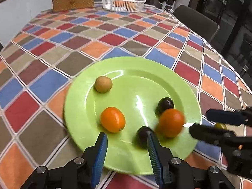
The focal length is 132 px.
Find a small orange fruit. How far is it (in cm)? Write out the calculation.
Location: (112, 120)
Edges: (103, 110), (122, 129)
Size in the image = √((122 − 103)² + (129 − 110)²) = 27 px
Actual size ≈ 3.4 cm
Depth = focal length × actual size ÷ size in the image = 132 × 3.4 ÷ 27 = 16.6 cm
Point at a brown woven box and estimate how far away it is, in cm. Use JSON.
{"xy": [73, 2], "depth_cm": 54.8}
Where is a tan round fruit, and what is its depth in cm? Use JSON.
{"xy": [103, 84], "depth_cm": 20.4}
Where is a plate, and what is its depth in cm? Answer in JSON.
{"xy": [129, 160], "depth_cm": 14.6}
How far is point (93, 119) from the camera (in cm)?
18.2
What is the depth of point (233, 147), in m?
0.076
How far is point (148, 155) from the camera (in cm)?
15.5
